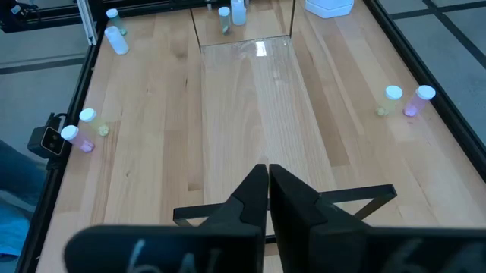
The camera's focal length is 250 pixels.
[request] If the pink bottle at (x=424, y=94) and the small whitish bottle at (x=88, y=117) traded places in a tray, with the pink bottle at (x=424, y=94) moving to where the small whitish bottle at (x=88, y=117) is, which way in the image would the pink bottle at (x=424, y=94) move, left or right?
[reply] left
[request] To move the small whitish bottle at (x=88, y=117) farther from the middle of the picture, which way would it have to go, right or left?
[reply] left
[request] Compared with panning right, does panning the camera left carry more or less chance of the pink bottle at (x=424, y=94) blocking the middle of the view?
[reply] less
